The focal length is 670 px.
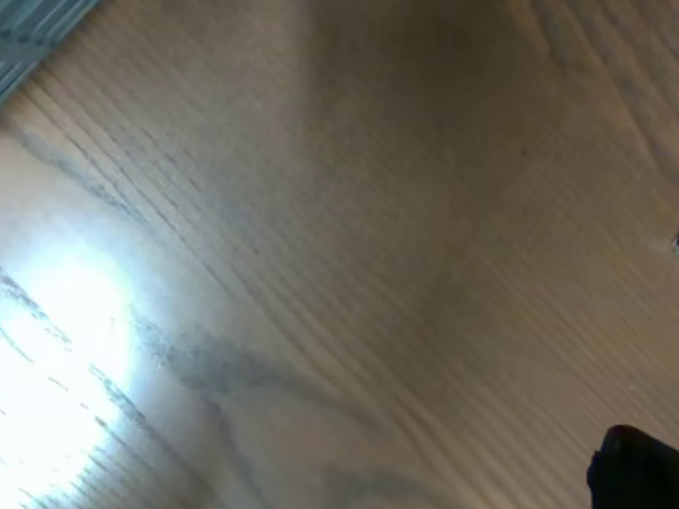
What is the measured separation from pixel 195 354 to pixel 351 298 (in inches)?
3.14

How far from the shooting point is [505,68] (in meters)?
0.315

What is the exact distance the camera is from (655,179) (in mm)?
335

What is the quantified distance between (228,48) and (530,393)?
0.223m

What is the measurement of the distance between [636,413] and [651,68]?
0.170 metres

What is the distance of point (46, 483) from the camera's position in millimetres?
319

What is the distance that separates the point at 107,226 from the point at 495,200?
0.183 meters

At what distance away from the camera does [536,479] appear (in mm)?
355

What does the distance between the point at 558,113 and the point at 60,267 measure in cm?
24.5

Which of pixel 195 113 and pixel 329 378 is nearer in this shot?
pixel 195 113

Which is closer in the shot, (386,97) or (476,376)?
(386,97)

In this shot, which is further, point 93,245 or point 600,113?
point 600,113

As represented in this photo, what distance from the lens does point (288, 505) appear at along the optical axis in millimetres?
339

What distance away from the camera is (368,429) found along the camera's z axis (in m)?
0.338

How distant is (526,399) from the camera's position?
1.137 ft

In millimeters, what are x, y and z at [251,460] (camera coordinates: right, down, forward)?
(-45, 102, 332)

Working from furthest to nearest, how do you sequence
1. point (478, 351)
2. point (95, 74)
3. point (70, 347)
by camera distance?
point (478, 351) > point (70, 347) > point (95, 74)

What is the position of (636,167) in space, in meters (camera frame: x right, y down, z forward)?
(0.140, -0.042, 0.333)

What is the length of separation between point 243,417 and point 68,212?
130 mm

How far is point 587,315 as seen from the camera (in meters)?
0.343

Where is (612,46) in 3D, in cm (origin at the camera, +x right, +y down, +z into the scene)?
(12.5, -9.7, 32.1)

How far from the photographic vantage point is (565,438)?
35.3cm

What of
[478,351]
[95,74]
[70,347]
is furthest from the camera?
[478,351]
